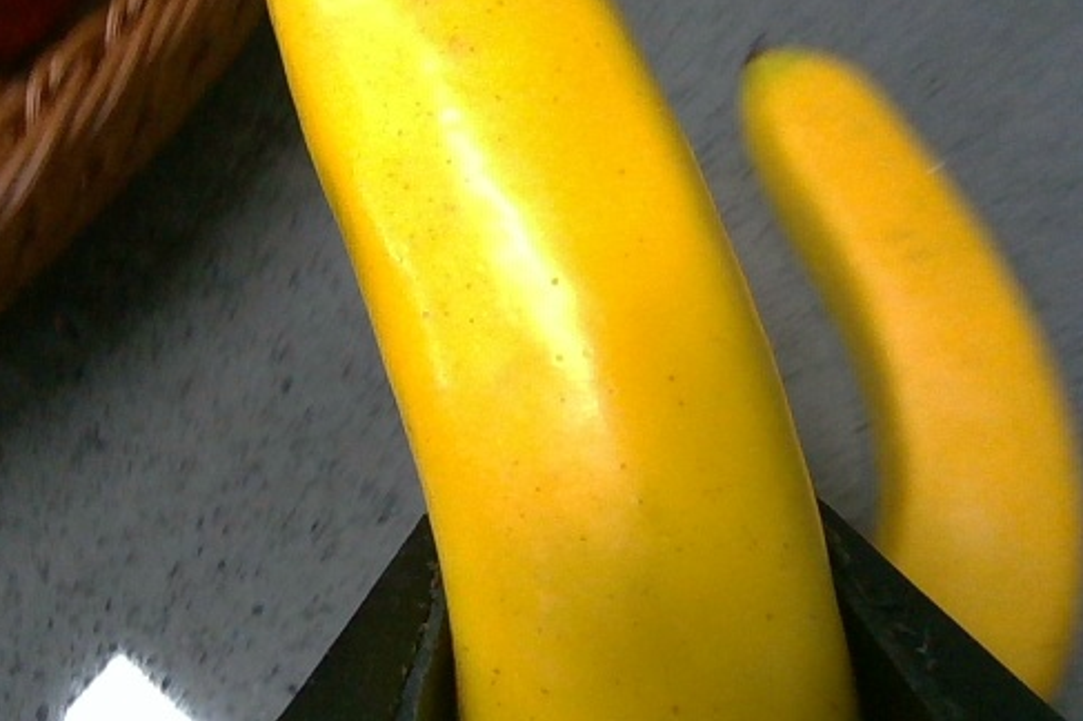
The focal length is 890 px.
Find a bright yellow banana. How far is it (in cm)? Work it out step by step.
Location: (970, 421)
Edge pixels: (864, 387), (1039, 330)
Apparent span = sqrt((1039 - 864)^2 + (387 - 330)^2) = 184 px
Actual span ≈ 3.8 cm
Distance from the camera = focal length * actual span / apparent span = 890 * 3.8 / 184 = 18.4 cm
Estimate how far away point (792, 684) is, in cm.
6.8
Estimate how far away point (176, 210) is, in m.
0.249
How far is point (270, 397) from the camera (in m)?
0.222
